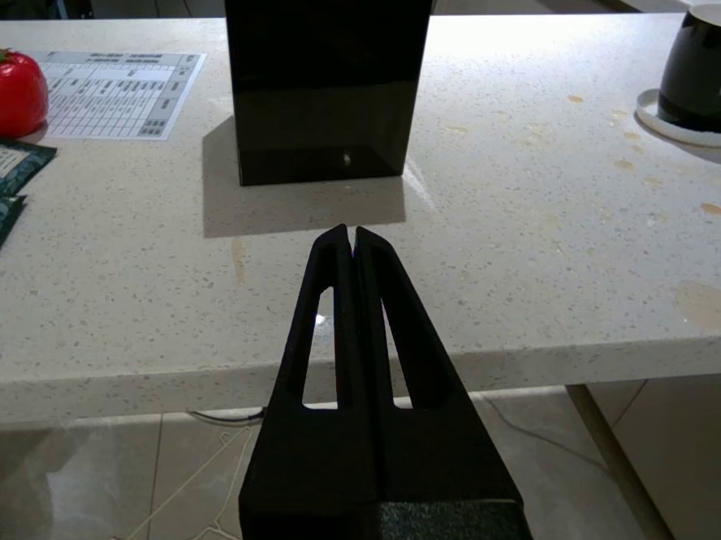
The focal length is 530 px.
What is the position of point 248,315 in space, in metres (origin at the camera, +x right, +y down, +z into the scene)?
(-0.069, 0.028, 0.319)

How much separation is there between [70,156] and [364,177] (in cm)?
25.6

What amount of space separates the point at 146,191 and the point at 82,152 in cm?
9.2

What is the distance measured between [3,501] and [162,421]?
1.172 ft

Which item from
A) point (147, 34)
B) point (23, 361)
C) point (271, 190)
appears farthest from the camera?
point (147, 34)

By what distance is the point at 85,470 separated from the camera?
108.1 cm

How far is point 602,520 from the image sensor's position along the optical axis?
44.48 inches

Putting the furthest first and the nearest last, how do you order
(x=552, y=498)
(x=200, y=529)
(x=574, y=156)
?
(x=552, y=498) → (x=200, y=529) → (x=574, y=156)

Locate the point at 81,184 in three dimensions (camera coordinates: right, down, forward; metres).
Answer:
(-0.225, -0.070, 0.402)

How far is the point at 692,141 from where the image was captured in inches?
20.33

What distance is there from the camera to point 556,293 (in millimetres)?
355

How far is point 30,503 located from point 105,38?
952 mm

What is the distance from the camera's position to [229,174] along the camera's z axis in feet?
1.41

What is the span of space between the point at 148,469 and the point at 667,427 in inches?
41.77

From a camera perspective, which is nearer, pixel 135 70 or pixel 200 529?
pixel 135 70

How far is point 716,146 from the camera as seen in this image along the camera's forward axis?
1.693ft

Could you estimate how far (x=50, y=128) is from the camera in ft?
1.52

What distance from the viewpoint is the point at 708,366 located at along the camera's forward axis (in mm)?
353

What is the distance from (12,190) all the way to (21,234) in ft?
0.18

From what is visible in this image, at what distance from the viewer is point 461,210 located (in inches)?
16.37

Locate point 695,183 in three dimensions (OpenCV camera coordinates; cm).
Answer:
(28.0, -7.3, 46.6)

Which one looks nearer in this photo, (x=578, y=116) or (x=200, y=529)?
(x=578, y=116)

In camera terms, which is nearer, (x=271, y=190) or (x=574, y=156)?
(x=271, y=190)
